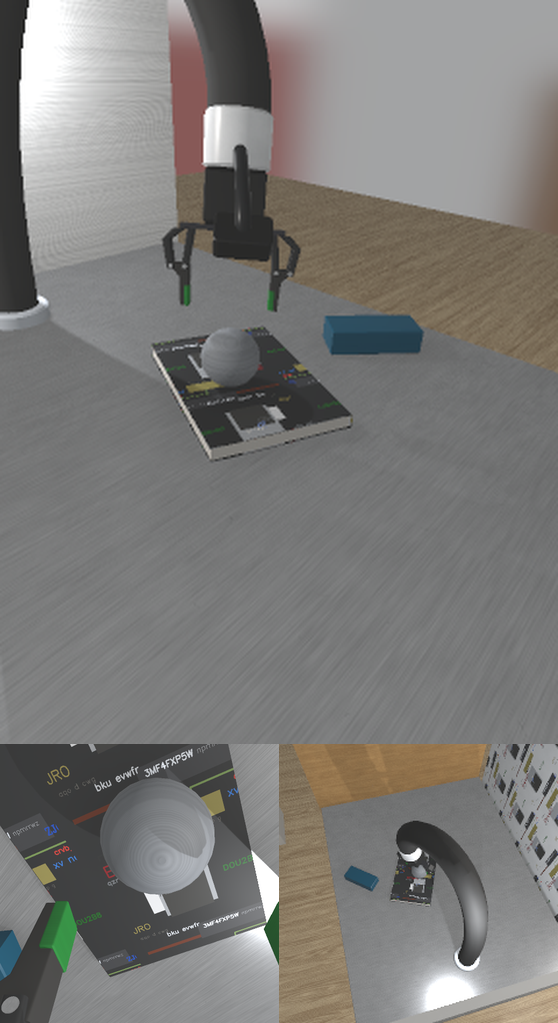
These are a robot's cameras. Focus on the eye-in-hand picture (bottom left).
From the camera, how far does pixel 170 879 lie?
0.124 m

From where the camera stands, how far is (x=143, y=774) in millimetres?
160

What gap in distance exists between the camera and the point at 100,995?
28.9 cm

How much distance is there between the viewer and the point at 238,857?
188 mm

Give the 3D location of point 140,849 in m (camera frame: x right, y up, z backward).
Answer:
(0.001, 0.016, -0.116)

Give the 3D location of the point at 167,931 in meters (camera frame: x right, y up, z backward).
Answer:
(0.026, -0.044, -0.222)

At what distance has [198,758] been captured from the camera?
0.509 ft

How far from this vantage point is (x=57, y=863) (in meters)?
0.189

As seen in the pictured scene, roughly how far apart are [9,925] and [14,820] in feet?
0.366

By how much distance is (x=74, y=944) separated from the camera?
0.822 feet

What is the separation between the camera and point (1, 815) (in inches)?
6.76

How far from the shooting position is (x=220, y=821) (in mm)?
175

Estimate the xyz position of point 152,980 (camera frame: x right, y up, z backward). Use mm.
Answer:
(15, -111, -278)

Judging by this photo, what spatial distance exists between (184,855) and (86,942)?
147 millimetres
